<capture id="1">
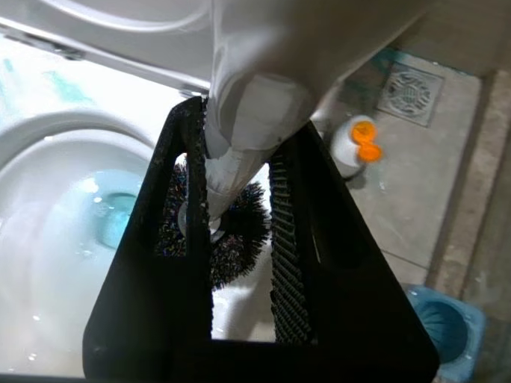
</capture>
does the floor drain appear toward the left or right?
Right

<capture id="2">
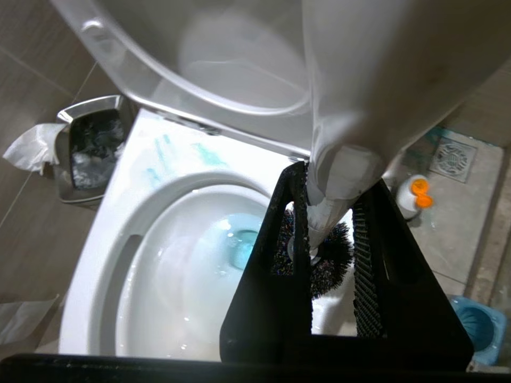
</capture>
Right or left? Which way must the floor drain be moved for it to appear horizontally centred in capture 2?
Left

